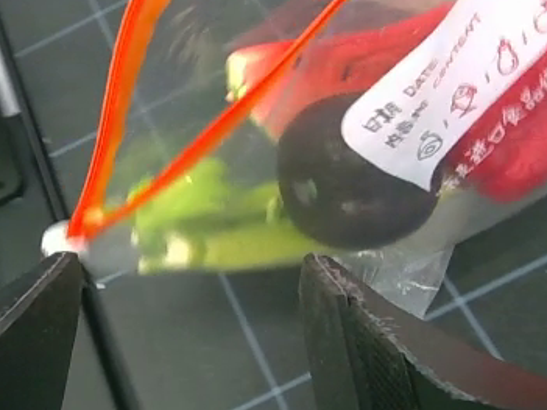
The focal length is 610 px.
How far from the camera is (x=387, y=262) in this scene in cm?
33.4

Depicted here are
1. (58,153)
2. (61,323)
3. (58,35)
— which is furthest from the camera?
(58,35)

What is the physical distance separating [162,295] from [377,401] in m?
0.280

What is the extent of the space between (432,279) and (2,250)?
0.860 ft

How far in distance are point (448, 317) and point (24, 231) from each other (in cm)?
26.0

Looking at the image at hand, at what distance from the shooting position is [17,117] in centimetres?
42.2

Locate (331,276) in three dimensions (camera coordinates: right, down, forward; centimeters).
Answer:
(1.2, 1.5, 13.3)

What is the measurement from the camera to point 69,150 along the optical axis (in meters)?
0.407

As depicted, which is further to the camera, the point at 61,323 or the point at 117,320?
the point at 117,320

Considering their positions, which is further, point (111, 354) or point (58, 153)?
point (58, 153)

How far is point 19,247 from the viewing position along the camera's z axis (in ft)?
1.235

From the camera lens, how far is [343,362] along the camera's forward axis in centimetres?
10.8

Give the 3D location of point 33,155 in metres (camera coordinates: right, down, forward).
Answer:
(-0.167, -0.035, 0.407)

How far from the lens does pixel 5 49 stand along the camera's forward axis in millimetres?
458

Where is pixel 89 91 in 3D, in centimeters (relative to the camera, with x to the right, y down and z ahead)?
(-13.3, -8.2, 42.7)

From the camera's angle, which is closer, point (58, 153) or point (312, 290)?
point (312, 290)

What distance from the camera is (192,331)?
345mm

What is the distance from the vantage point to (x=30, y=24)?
1.522ft

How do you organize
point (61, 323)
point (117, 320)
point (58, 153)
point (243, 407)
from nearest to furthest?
1. point (61, 323)
2. point (243, 407)
3. point (117, 320)
4. point (58, 153)

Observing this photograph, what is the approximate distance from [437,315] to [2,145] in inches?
11.79

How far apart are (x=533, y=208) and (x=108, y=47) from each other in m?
0.303

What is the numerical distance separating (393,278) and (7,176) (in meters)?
0.256

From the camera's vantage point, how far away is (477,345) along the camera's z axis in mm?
325
